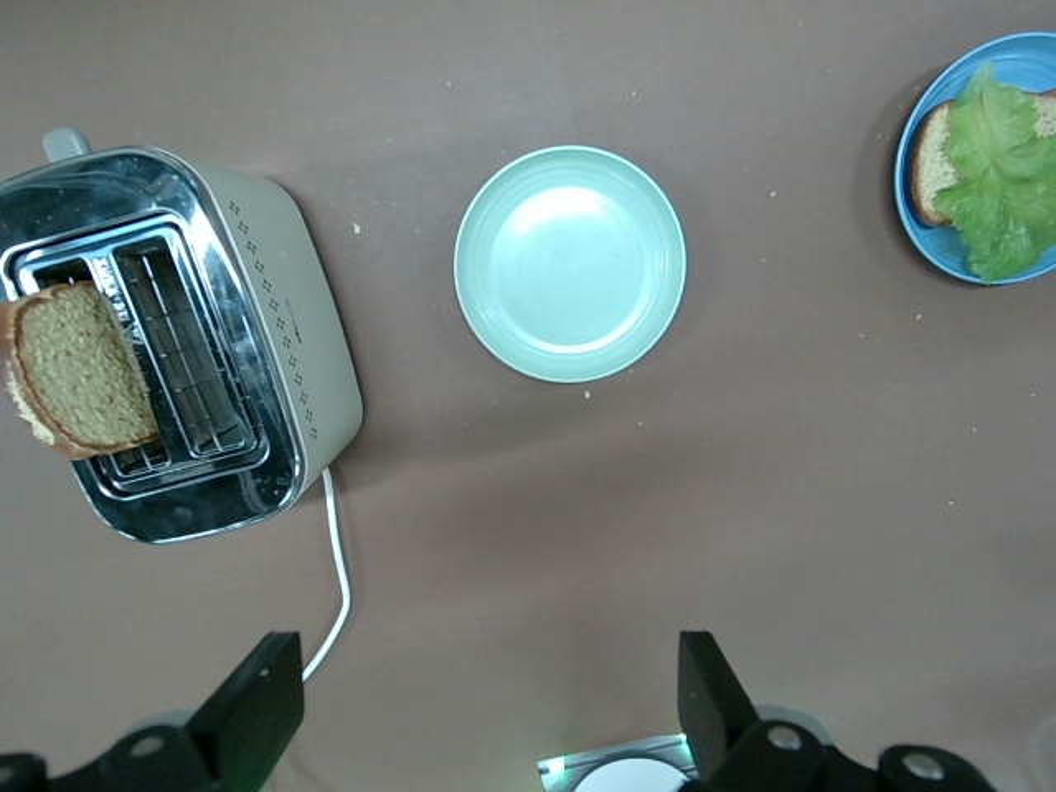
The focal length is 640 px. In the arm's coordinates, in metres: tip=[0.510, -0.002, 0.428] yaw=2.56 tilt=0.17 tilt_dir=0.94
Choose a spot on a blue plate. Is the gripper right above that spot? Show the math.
Blue plate: pixel (570, 248)
Where the gripper would land: (526, 350)
Offset right in the image ≈ 0.040 m
Offset up in the image ≈ 0.088 m
Image right, in the arm's axes = (cos(yaw), sin(yaw)) = (cos(2.56), sin(2.56)) = (-0.836, 0.549)
Image up, in the arm's axes = (-sin(yaw), cos(yaw)) = (-0.549, -0.836)
Move = offset right · image right + offset up · image up = 0.040 · (-0.836, 0.549) + 0.088 · (-0.549, -0.836) = (-0.082, -0.052) m
Target = tip + move = (0.510, -0.002) + (-0.082, -0.052) = (0.428, -0.054) m
Distance to move = √((-0.082)² + (-0.052)²) = 0.097 m
Lined up (within 0.02 m)? 0.097 ≥ 0.02, so no
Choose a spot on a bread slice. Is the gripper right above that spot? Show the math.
Bread slice: pixel (75, 383)
Where the gripper would land: (526, 350)
Offset right in the image ≈ -0.268 m
Offset up in the image ≈ 0.019 m (measured parallel to the ground, though from here the point appears below the landing spot)
Image right, in the arm's axes = (cos(yaw), sin(yaw)) = (cos(2.56), sin(2.56)) = (-0.836, 0.549)
Image up, in the arm's axes = (-sin(yaw), cos(yaw)) = (-0.549, -0.836)
Move = offset right · image right + offset up · image up = -0.268 · (-0.836, 0.549) + 0.019 · (-0.549, -0.836) = (0.214, -0.163) m
Target = tip + move = (0.510, -0.002) + (0.214, -0.163) = (0.724, -0.165) m
Distance to move = √(0.214² + (-0.163)²) = 0.269 m
Lined up (within 0.02 m)? 0.269 ≥ 0.02, so no
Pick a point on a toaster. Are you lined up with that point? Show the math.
Toaster: pixel (195, 248)
Where the gripper would land: (526, 350)
Offset right in the image ≈ -0.197 m
Offset up in the image ≈ 0.096 m
Image right, in the arm's axes = (cos(yaw), sin(yaw)) = (cos(2.56), sin(2.56)) = (-0.836, 0.549)
Image up, in the arm's axes = (-sin(yaw), cos(yaw)) = (-0.549, -0.836)
Move = offset right · image right + offset up · image up = -0.197 · (-0.836, 0.549) + 0.096 · (-0.549, -0.836) = (0.112, -0.188) m
Target = tip + move = (0.510, -0.002) + (0.112, -0.188) = (0.622, -0.190) m
Distance to move = √(0.112² + (-0.188)²) = 0.219 m
Lined up (within 0.02 m)? 0.219 ≥ 0.02, so no
